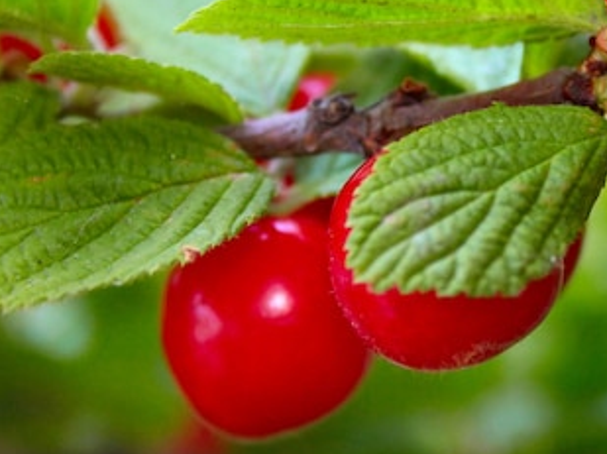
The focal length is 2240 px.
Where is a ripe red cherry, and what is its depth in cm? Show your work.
Location: (431, 311)
Opposite edges: (331, 270), (519, 339)
Apparent span = sqrt((519 - 331)^2 + (339 - 270)^2) = 200 px
Physical span ≈ 1.2 cm
Depth = focal length * physical span / apparent span = 2240 * 1.2 / 200 = 13.4 cm
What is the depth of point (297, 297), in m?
0.143
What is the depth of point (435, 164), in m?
0.124
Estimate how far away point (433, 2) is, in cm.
12.8
